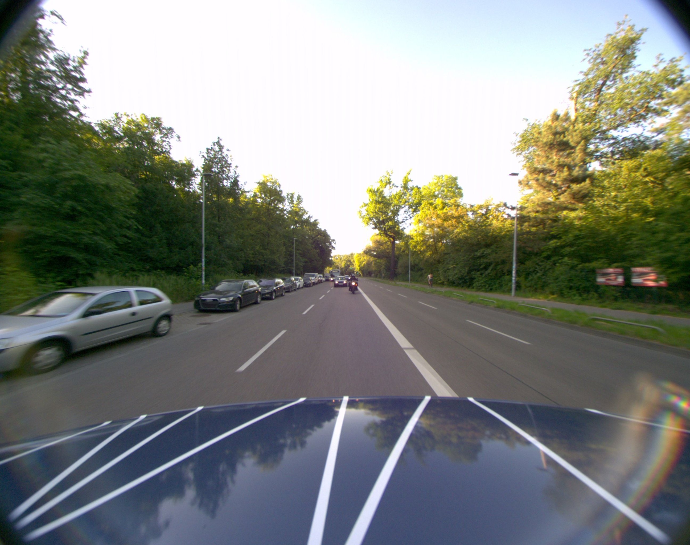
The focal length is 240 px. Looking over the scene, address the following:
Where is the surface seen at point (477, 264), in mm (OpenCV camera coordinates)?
(11641, -943, 21575)

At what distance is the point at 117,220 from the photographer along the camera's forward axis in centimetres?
1171

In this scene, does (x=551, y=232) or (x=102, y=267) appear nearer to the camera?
(x=102, y=267)

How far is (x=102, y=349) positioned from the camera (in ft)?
17.2

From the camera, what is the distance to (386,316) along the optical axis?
9.70 m

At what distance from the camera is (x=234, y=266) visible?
88.2 feet

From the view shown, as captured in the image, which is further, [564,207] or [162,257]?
[564,207]

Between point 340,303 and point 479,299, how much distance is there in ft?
28.9

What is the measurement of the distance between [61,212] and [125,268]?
3.26 meters

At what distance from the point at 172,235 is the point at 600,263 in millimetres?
25072

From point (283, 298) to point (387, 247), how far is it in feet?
171

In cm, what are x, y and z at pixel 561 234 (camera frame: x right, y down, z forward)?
(1499, -283, 1687)

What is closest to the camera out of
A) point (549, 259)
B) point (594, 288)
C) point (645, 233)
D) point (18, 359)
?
point (18, 359)

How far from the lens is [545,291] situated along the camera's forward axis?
1611 centimetres

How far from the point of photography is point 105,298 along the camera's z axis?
5.48 metres

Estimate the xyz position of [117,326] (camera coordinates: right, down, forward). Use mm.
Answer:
(-5213, 1177, 5528)

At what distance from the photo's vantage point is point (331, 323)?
27.8 ft

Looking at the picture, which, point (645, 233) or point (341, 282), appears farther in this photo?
point (341, 282)

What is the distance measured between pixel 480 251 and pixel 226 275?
23336 millimetres

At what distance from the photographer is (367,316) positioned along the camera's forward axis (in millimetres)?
9616

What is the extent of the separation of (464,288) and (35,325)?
88.7 feet

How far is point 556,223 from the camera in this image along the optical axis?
16.0 meters

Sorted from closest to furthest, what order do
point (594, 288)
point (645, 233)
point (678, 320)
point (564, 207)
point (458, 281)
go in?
point (678, 320)
point (645, 233)
point (594, 288)
point (564, 207)
point (458, 281)
